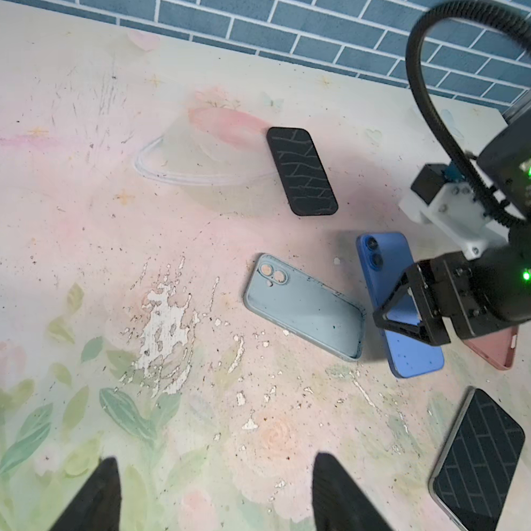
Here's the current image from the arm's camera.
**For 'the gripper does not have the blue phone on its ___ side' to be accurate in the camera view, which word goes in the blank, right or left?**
left

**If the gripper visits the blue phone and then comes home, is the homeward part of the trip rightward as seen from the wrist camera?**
no

